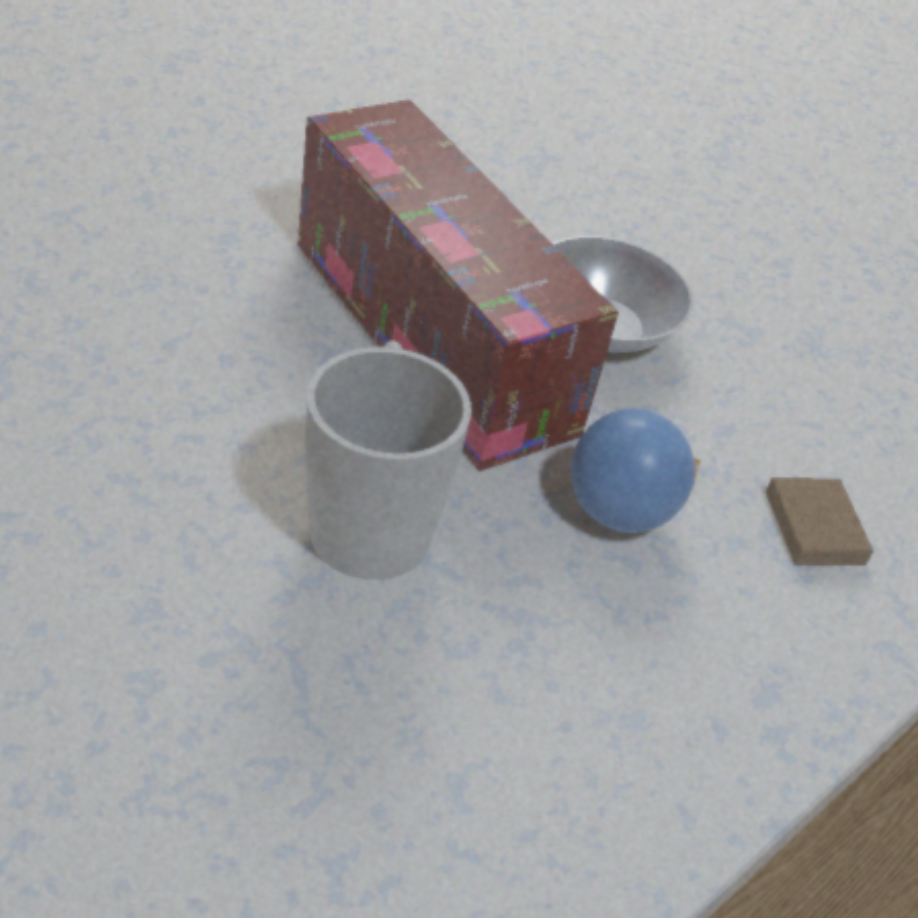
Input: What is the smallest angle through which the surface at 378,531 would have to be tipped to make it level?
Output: 85 deg
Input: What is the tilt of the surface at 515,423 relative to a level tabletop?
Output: 90 deg
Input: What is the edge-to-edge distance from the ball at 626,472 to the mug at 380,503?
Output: 0.071 m
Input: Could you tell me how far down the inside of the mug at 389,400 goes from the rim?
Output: 0.090 m
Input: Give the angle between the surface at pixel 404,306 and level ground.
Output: 90 deg
